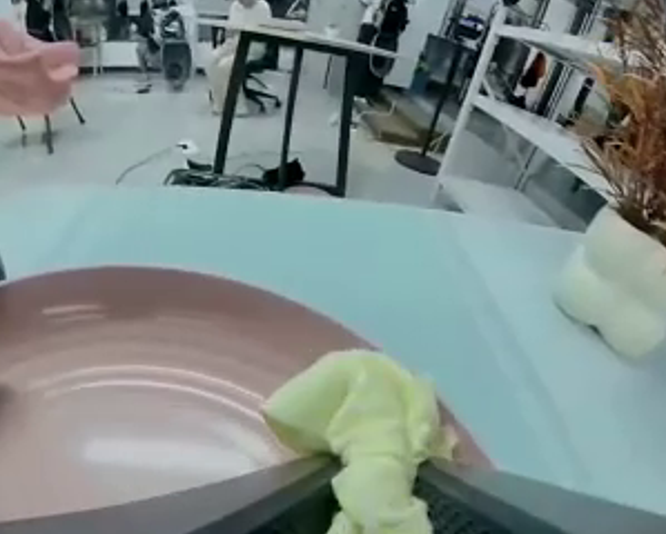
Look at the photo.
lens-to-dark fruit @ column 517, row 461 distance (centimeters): can't see any dark fruit
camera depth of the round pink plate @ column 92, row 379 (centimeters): 11.3
